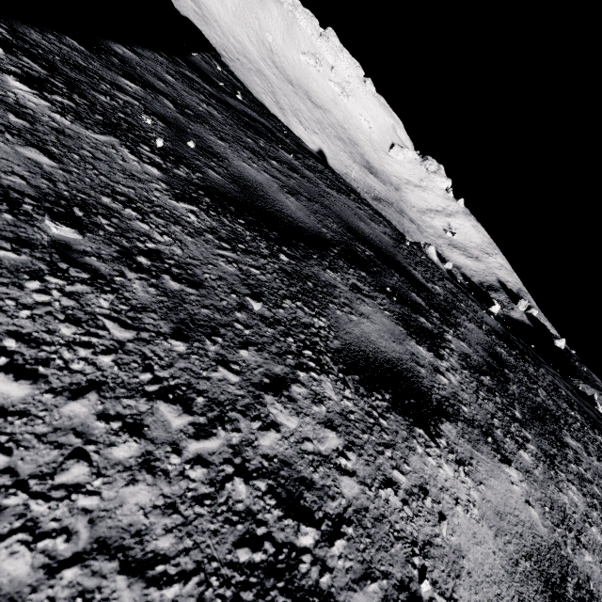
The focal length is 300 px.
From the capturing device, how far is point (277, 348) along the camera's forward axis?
107 centimetres

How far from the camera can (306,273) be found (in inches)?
65.1

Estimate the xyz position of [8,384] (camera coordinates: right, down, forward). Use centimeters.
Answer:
(-54, 15, 55)

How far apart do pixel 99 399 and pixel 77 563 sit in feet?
0.88

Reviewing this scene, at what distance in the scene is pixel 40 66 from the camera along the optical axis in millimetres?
1451

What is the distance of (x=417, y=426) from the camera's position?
1.29 m

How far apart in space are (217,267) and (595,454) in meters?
3.98

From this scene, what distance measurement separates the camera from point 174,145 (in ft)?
5.79

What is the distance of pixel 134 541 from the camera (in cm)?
53

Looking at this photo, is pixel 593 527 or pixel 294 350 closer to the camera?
pixel 294 350

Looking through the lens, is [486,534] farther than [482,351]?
No

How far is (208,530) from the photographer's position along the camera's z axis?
602mm

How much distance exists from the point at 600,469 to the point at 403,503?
9.80 feet

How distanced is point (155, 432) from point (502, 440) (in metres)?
1.93

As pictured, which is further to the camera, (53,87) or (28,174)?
(53,87)

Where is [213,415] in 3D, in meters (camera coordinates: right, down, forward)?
(-0.22, 0.29, 0.76)

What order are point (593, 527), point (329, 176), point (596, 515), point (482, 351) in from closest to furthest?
point (593, 527)
point (596, 515)
point (482, 351)
point (329, 176)

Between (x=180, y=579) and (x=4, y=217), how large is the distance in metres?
0.92

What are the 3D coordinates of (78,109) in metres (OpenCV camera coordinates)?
(-1.02, -0.87, 1.37)

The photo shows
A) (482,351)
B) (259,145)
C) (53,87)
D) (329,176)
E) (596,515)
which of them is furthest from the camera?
(329,176)

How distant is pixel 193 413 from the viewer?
2.39ft

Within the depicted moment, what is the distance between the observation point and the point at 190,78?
348cm

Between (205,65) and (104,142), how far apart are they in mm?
5012
